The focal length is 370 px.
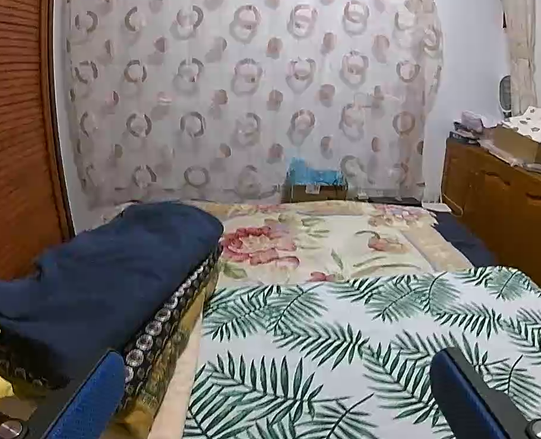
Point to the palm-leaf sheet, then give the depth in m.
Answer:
[345,387], 0.310 m

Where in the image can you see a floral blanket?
(327, 242)

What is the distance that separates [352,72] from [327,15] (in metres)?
0.36

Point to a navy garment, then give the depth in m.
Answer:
(94, 278), 0.310 m

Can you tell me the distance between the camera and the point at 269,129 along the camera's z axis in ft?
6.65

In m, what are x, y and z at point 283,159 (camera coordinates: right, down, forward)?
(0.074, -0.345, 2.090)

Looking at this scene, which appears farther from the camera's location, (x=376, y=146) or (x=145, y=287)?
(x=376, y=146)

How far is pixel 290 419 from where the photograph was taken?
0.28 m

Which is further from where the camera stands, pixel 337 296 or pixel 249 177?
pixel 249 177

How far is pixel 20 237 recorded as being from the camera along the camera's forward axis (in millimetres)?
883

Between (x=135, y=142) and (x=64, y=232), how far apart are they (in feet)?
3.06

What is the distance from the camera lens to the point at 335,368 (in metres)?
0.33

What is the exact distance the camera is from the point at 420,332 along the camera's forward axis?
379 mm

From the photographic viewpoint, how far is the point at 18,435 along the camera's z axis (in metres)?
0.06

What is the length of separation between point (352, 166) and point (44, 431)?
2.15 m

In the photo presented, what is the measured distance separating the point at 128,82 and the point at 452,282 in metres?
1.92

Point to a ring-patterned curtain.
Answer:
(251, 89)

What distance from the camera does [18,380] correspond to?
0.796 ft

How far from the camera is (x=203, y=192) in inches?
83.30

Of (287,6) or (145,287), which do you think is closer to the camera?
(145,287)

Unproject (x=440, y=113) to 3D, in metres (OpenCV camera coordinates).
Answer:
(1.034, -0.670, 2.032)
